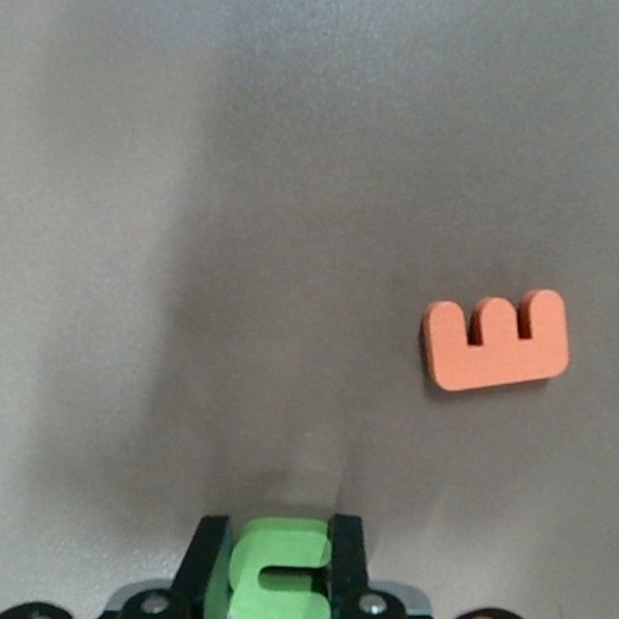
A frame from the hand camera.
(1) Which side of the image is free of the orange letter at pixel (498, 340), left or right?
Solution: Left
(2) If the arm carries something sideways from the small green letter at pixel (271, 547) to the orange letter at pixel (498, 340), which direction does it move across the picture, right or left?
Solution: Right
